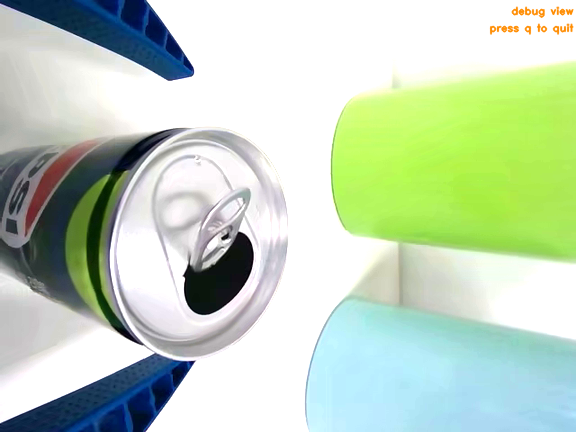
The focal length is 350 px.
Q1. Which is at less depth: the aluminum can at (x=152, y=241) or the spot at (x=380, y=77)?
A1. The closer one is the aluminum can at (x=152, y=241).

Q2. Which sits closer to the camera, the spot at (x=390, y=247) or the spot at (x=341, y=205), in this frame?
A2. Looks like the spot at (x=341, y=205).

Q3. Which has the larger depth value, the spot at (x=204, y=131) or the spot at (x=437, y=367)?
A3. I'd go with the spot at (x=437, y=367).

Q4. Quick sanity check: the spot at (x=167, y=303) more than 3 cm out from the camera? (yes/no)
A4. Yes

